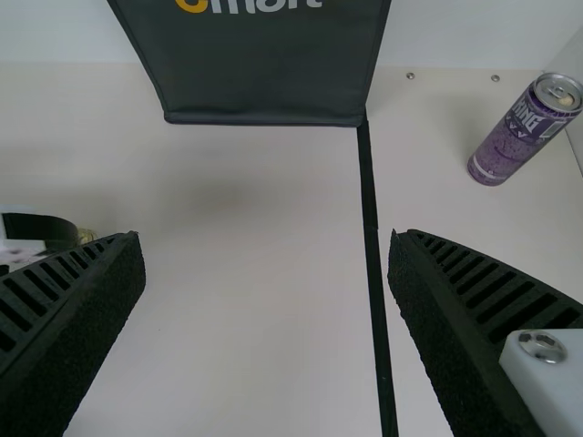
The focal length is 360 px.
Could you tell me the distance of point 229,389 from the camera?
0.389 meters

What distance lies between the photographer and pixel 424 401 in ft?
1.266

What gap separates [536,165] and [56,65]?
0.774 metres

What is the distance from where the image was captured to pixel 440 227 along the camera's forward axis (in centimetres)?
47.4

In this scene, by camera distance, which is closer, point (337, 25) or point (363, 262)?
point (337, 25)

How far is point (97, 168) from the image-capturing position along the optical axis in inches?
19.91

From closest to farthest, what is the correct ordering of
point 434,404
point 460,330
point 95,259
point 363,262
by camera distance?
point 460,330 < point 95,259 < point 434,404 < point 363,262

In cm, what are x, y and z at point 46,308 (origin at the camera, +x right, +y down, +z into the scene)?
(-5.3, 2.0, 7.7)

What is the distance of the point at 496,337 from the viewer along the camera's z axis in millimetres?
71

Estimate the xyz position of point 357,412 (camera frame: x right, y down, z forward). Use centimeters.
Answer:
(7.0, 20.9, 38.1)

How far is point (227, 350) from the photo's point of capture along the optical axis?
1.333 feet

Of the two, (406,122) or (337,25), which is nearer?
(337,25)

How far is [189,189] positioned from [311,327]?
0.245 meters

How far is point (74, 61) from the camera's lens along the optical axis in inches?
23.31

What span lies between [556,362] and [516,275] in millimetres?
29

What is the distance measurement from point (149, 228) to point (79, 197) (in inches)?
4.53

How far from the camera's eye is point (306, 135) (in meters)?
0.534

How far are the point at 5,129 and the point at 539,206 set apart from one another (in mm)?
784

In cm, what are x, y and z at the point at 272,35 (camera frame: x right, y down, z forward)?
(-2.2, -21.0, 41.1)

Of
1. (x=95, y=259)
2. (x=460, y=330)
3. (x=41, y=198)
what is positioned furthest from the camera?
(x=41, y=198)

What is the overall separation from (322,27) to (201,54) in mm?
149

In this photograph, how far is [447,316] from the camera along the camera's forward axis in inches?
2.98

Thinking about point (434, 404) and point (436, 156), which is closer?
point (434, 404)
